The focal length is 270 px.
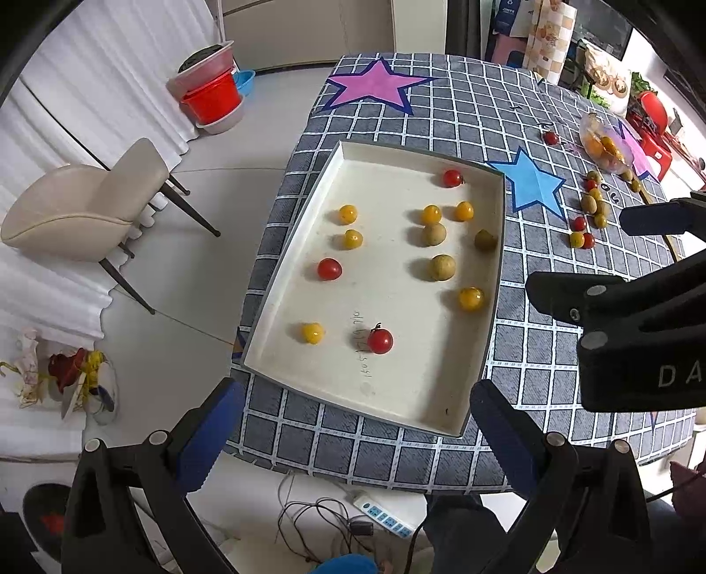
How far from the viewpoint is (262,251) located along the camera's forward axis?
304mm

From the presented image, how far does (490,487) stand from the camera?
0.198 meters

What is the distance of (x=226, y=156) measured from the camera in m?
1.150

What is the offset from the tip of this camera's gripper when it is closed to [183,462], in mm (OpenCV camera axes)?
(-52, 14, -71)

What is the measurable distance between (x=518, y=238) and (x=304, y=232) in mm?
248

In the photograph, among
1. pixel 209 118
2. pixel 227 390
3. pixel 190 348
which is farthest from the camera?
pixel 209 118

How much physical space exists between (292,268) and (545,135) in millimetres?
450

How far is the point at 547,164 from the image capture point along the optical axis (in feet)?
0.974

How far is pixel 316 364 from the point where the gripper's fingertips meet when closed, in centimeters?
13.3

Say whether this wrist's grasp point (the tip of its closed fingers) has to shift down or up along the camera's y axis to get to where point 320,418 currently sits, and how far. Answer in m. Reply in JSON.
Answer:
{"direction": "down", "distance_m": 0.079}

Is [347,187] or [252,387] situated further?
[347,187]

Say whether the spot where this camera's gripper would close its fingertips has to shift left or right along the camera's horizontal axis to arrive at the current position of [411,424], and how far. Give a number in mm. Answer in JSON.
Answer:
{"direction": "right", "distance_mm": 52}

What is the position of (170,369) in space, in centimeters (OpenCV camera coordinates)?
(-72.7, 27.1, 86.6)

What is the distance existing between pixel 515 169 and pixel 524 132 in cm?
11.0

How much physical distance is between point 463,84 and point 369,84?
183 millimetres

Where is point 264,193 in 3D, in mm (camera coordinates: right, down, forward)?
(-382, -449, 1031)

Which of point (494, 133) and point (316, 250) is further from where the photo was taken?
point (494, 133)

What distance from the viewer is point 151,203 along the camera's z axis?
1.058m

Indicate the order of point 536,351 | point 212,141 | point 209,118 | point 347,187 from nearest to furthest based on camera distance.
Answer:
point 536,351 < point 347,187 < point 209,118 < point 212,141

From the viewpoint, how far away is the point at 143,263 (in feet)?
3.407

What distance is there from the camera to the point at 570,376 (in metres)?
0.219

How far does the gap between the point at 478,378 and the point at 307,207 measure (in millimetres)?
241

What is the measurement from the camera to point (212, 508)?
69.2 cm

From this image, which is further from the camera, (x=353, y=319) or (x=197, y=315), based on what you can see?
(x=197, y=315)

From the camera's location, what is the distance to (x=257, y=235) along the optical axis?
97.1 centimetres

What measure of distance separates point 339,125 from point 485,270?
11.87 inches

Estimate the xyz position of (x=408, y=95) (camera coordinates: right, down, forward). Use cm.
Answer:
(9.2, -35.7, 36.8)
